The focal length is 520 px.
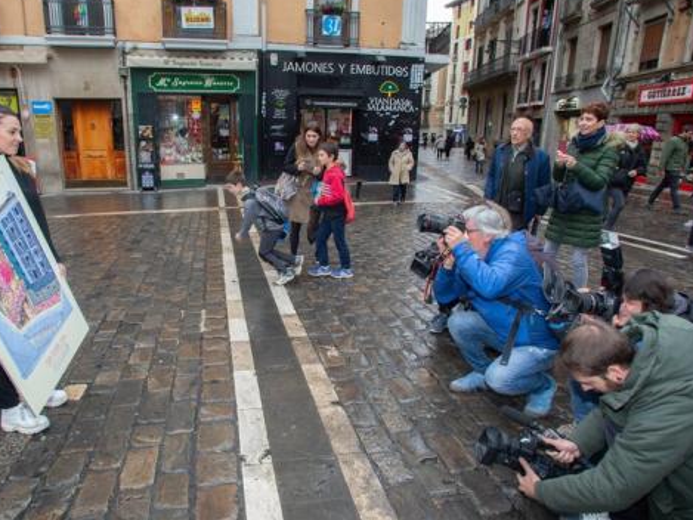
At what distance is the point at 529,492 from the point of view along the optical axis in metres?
2.30

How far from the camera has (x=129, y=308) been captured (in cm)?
505

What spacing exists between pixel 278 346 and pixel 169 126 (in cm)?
1445

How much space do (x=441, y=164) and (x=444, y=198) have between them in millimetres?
15394

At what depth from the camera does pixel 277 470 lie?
104 inches

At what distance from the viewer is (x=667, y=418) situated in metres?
1.83

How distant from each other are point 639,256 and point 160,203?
10.5 metres

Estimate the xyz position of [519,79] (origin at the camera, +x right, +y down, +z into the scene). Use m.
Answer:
(10.26, -10.86, 33.11)

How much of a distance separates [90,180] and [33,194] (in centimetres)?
1469

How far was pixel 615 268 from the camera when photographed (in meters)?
3.51

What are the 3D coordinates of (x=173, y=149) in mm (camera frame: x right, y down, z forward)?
(-5682, -3593, 16774)

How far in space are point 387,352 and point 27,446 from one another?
8.44 ft

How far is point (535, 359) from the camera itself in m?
3.25

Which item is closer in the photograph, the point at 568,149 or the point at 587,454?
the point at 587,454

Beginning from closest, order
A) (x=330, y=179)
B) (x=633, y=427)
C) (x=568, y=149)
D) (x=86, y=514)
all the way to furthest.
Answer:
(x=633, y=427)
(x=86, y=514)
(x=568, y=149)
(x=330, y=179)

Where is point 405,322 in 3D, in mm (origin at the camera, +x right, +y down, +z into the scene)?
(526, 579, 4836)

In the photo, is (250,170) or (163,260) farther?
(250,170)

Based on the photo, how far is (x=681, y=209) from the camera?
1286cm

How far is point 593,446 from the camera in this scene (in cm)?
237

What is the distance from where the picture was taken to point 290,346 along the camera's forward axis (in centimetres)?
425

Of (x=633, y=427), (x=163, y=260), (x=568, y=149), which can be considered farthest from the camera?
(x=163, y=260)

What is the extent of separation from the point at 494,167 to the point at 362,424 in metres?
3.51

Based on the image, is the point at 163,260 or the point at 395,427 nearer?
the point at 395,427
